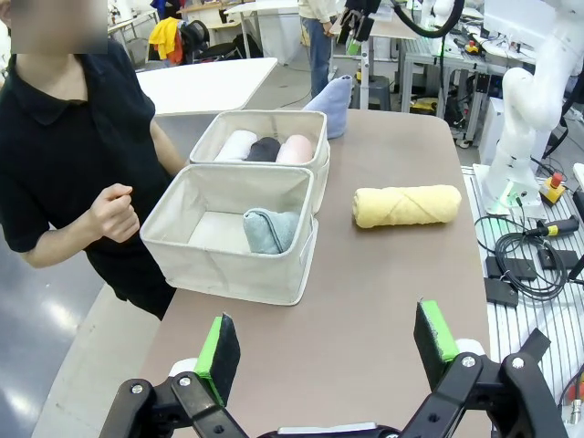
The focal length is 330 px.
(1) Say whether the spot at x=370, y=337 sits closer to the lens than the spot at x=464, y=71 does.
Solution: yes
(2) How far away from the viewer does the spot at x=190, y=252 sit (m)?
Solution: about 0.516m
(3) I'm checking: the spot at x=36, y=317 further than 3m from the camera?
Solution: no
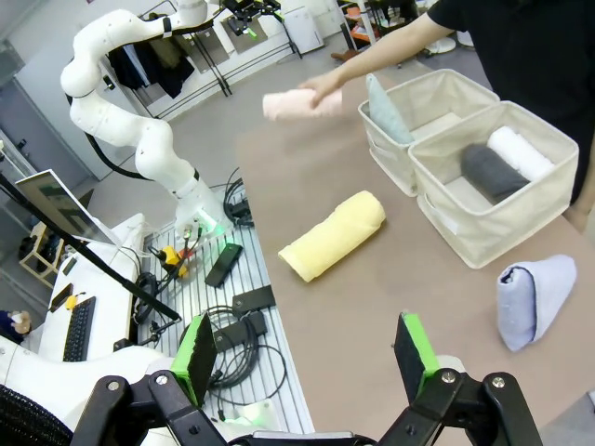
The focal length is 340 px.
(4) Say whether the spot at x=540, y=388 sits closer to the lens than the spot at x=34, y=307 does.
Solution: yes
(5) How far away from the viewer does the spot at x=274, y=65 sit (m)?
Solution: about 4.010m
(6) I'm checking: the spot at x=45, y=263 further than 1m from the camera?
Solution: yes
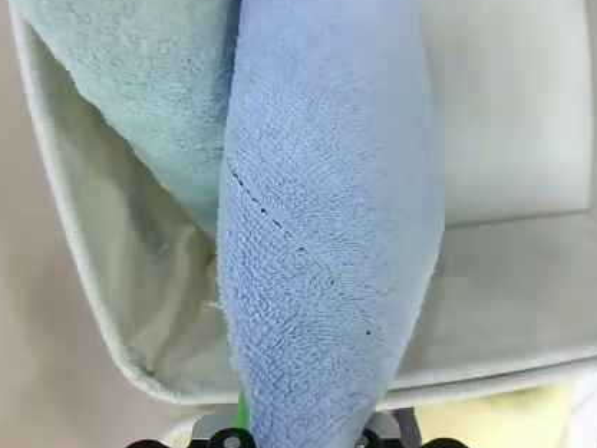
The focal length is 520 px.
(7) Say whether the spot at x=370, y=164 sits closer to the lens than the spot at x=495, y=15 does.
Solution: yes
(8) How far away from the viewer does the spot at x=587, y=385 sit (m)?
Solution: about 0.267m
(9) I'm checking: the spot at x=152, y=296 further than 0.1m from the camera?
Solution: yes
